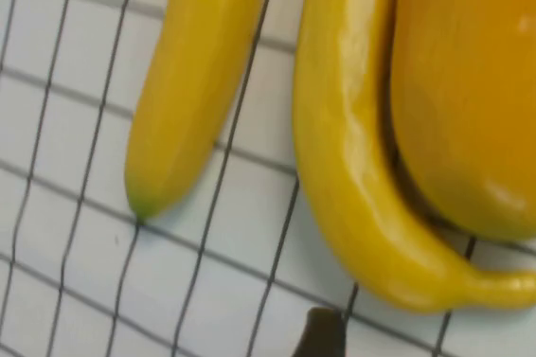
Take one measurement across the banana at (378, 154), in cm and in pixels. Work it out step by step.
Actual size ≈ 12.5 cm
Endpoints: (303, 16), (461, 306)
Size in pixels = √((461 − 303)² + (306 − 16)²) = 330 px
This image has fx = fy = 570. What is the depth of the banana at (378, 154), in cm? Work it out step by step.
Distance = focal length × actual size ÷ size in pixels = 570 × 12.5 ÷ 330 = 21.6 cm
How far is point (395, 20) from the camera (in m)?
0.208
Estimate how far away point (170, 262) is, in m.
0.296
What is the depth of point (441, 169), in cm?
18.5
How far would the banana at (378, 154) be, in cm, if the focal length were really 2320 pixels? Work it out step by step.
Distance = focal length × actual size ÷ size in pixels = 2320 × 12.5 ÷ 330 = 87.9 cm
